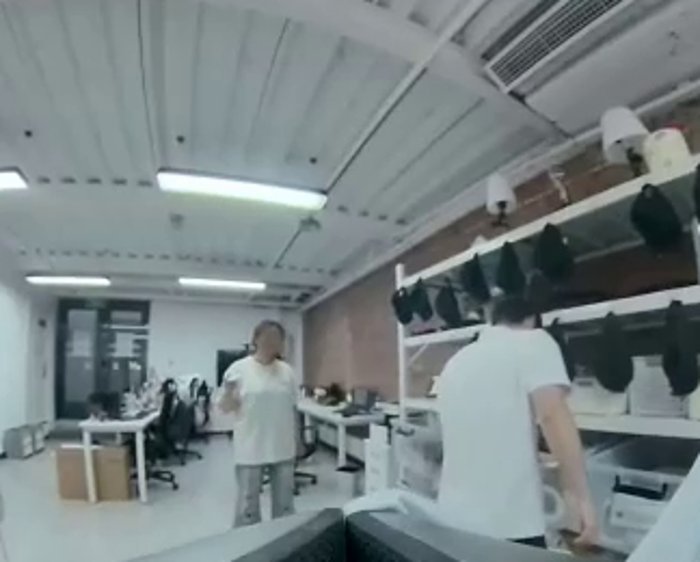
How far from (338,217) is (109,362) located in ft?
14.991

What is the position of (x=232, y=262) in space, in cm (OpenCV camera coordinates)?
(-171.7, -30.5, 468.5)

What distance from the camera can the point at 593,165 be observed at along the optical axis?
172.2cm

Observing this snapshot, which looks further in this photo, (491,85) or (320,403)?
(320,403)

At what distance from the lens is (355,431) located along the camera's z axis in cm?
391.3

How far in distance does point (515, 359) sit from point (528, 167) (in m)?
1.693

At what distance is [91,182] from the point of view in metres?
2.435

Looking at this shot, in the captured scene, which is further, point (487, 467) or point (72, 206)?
point (72, 206)

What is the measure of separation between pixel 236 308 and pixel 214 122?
387.4 centimetres

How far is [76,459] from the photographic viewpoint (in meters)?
2.069

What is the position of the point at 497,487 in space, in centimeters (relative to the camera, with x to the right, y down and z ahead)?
(41.5, 54.3, 73.3)

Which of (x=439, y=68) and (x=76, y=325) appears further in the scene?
(x=76, y=325)

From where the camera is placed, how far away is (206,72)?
66.49 inches

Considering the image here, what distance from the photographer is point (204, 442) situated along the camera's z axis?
15.524 feet

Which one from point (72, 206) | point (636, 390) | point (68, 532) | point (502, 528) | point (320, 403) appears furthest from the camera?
point (320, 403)

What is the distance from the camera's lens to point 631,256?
142.7 cm

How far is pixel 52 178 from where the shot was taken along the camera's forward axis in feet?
7.324

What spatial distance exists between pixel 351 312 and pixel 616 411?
3651mm

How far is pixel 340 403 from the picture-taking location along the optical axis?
4198 mm

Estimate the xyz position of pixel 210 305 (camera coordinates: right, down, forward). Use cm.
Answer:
(-238.0, 37.0, 532.5)

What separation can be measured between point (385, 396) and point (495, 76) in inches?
120.03

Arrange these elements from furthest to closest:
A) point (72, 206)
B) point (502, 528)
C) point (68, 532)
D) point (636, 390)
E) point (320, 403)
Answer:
point (320, 403) → point (72, 206) → point (68, 532) → point (636, 390) → point (502, 528)

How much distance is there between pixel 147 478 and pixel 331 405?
244.0 centimetres
